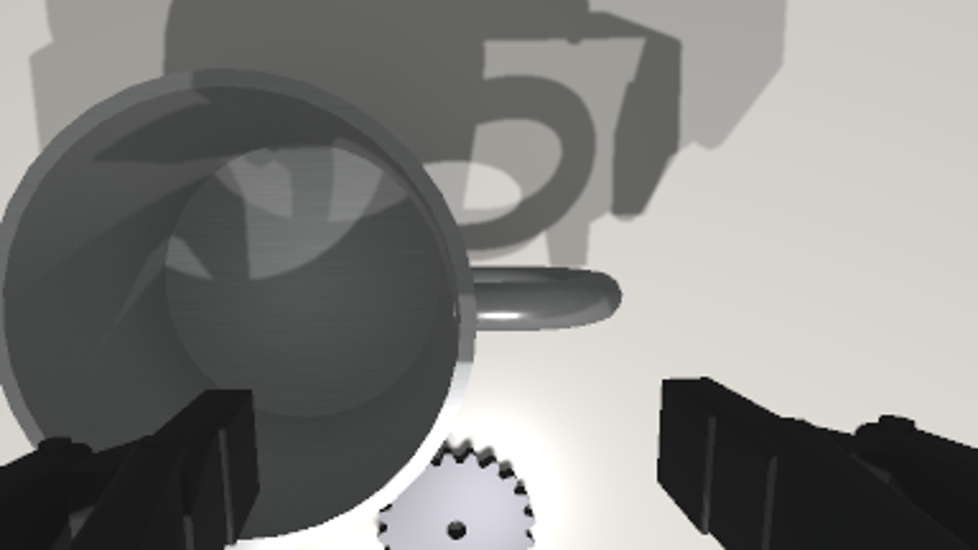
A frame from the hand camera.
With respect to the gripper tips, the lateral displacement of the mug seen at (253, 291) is 2 inches to the left.
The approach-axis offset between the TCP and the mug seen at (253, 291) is 3 inches.
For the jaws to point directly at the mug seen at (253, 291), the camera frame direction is up.
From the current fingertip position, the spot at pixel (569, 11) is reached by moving 1 inch to the right, 4 inches up and 3 inches forward.
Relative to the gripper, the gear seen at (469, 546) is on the right.
